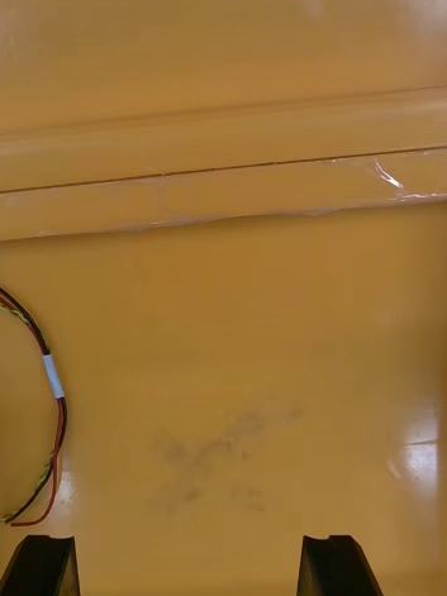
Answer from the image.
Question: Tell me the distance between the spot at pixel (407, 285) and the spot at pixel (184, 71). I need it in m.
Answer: 0.139

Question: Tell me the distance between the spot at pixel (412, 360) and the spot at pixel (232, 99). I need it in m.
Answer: 0.151

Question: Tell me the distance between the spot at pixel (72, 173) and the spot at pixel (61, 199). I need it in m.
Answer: 0.009

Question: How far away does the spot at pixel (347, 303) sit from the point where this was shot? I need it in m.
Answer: 0.242

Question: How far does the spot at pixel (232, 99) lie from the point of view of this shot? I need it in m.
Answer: 0.210

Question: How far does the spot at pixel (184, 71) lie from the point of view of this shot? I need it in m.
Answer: 0.205

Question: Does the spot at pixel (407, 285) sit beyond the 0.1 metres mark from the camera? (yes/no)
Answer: yes

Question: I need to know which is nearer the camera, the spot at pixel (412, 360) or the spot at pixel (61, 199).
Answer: spot at pixel (61, 199)

